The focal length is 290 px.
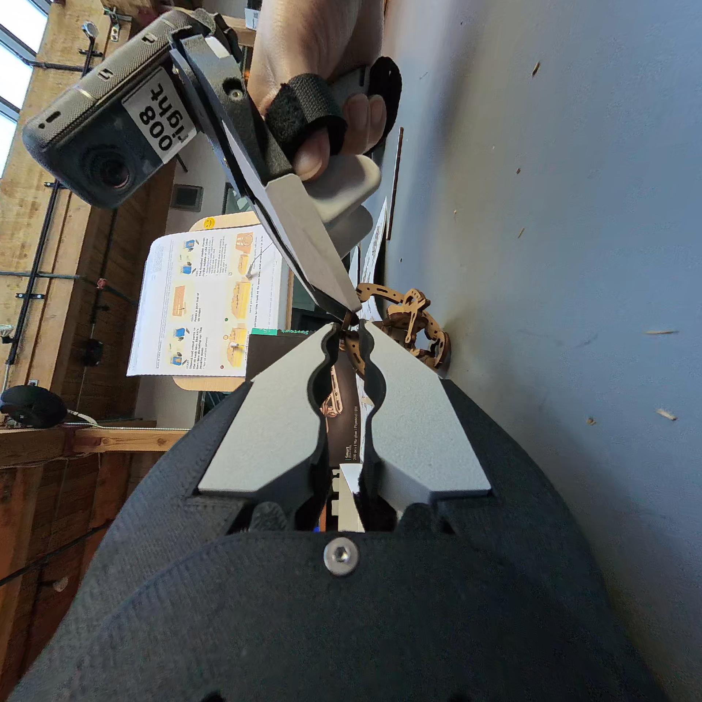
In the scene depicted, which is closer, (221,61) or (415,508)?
(415,508)

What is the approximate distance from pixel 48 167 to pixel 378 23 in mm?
187

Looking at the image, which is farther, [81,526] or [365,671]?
[81,526]

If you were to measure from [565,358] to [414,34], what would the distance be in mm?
314

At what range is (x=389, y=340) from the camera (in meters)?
0.116

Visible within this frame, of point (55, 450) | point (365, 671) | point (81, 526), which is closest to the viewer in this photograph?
point (365, 671)

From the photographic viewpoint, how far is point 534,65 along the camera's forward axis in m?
0.100

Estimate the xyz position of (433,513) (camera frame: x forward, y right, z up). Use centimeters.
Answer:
(6.2, 1.7, -3.4)

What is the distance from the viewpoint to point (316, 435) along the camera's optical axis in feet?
0.252

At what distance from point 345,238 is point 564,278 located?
0.407 ft

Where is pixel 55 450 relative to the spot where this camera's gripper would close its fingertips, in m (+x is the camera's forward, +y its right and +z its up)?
(2.220, -2.378, -0.817)

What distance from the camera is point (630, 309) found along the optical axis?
0.066 m

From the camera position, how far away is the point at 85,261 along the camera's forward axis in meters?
2.946

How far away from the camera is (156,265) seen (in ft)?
1.943

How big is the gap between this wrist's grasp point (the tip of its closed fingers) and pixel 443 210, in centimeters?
8.8

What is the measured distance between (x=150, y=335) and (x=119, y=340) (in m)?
4.161

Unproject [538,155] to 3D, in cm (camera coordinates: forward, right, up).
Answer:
(9.7, 6.2, 6.4)

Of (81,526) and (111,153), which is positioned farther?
(81,526)

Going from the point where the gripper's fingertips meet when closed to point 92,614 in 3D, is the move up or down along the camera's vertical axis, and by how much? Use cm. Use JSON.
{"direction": "down", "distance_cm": 5.7}

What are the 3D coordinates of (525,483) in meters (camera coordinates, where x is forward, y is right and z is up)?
(0.065, 0.039, -0.029)

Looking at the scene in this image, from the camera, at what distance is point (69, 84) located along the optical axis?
10.309 feet

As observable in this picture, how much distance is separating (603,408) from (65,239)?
4.163 m

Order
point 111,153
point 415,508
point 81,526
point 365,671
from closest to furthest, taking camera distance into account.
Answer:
point 365,671
point 415,508
point 111,153
point 81,526

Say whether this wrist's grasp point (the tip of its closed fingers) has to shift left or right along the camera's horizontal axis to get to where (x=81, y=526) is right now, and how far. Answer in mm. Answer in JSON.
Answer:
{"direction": "left", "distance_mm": 3070}

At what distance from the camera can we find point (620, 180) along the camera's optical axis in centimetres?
6.9

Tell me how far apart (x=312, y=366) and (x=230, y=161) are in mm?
135

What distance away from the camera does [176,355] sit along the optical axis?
1.794 ft
